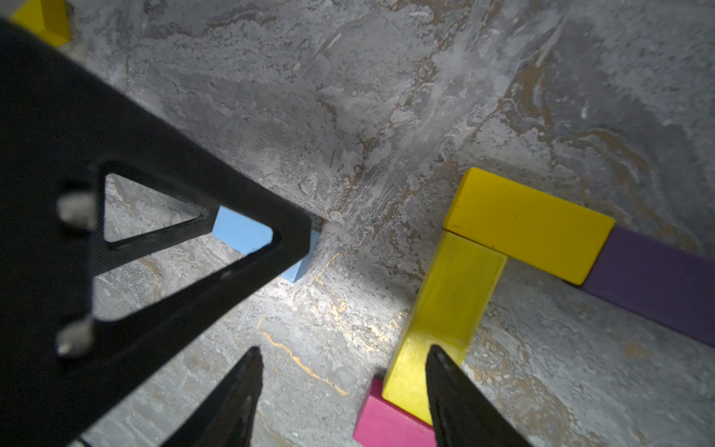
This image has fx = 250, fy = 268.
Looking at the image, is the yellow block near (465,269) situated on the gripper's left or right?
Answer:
Right.
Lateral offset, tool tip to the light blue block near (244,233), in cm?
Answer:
Left: 6.1 centimeters.
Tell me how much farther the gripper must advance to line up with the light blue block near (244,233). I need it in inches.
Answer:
2.5 inches.
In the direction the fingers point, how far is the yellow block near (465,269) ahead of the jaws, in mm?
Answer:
36 millimeters.
